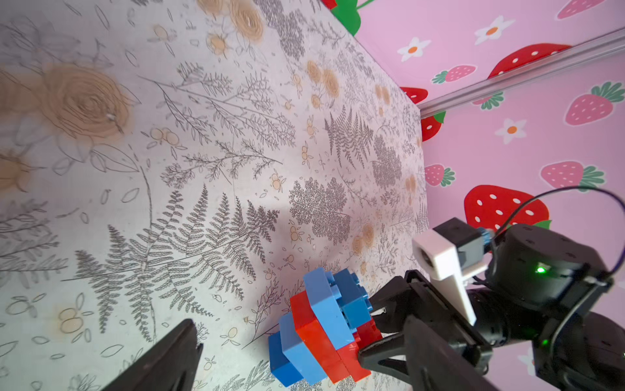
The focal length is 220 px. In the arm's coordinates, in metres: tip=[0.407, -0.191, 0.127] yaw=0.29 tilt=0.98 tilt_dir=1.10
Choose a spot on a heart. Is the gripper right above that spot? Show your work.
Heart: at (321, 325)
Where the gripper would land: (199, 289)
Gap right in the picture ≈ 0.072 m
Gap up in the picture ≈ -0.027 m
Picture right, in the arm's axes = (cos(yaw), sin(yaw)) = (cos(0.29), sin(0.29)) = (0.958, 0.286)
Picture up, in the arm's axes = (-sin(yaw), cos(yaw)) = (-0.286, 0.958)
Move = gap right * picture right + gap up * picture up = 0.072 * (0.958, 0.286) + (-0.027) * (-0.286, 0.958) = (0.077, -0.005) m
New position = tip + move = (0.407, -0.191) + (0.077, -0.005) = (0.484, -0.196) m
Distance to move = sqrt(0.077^2 + (-0.005)^2) = 0.077 m
Lined up (within 0.02 m)? 0.077 >= 0.02, so no
